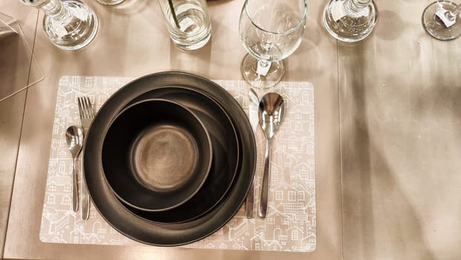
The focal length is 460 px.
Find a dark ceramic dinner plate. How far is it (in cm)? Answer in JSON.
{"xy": [142, 223], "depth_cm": 69.0}
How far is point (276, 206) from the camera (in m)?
0.741
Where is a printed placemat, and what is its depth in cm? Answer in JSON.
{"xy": [236, 232], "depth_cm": 73.3}
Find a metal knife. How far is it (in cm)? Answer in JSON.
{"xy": [255, 127], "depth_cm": 75.7}
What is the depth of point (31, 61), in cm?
79.8
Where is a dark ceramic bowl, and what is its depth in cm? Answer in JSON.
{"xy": [156, 155], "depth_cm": 73.3}
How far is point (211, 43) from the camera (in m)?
0.797
